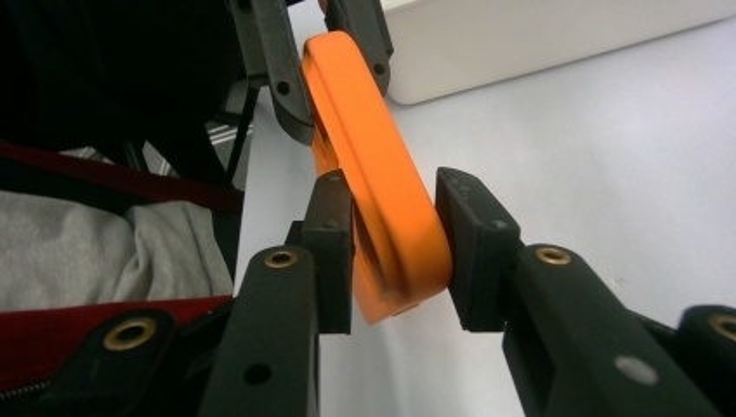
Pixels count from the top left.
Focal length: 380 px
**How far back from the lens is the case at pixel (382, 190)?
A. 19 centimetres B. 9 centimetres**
B. 9 centimetres

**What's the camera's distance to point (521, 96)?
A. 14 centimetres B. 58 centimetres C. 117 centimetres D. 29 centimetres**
D. 29 centimetres

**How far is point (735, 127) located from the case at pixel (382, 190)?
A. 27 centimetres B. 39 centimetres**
A. 27 centimetres

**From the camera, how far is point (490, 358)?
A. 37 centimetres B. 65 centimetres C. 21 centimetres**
C. 21 centimetres

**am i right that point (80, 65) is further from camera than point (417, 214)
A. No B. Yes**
B. Yes

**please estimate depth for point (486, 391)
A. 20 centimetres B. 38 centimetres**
A. 20 centimetres

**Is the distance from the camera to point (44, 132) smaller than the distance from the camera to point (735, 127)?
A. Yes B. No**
B. No

